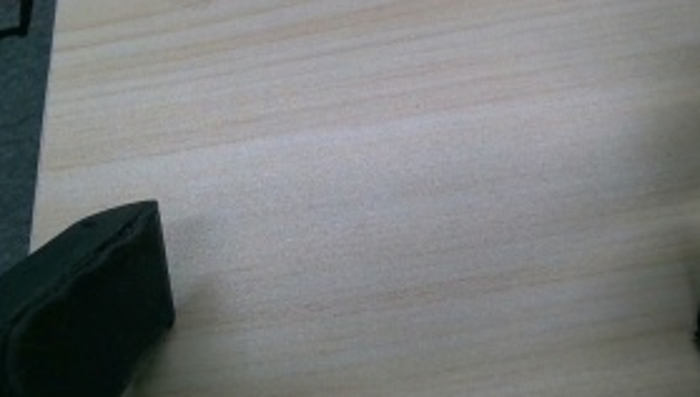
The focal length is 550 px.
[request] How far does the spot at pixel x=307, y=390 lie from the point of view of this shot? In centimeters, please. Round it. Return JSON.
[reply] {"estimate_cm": 9}
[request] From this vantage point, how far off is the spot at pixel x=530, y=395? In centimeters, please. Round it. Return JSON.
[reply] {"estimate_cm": 9}
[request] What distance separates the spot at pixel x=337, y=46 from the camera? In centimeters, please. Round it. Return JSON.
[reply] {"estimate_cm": 12}
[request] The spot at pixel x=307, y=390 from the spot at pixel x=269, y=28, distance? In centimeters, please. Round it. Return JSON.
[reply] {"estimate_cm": 8}
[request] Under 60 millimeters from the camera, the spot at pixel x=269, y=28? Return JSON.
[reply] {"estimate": false}
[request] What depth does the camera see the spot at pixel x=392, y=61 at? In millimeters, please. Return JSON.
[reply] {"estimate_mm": 120}
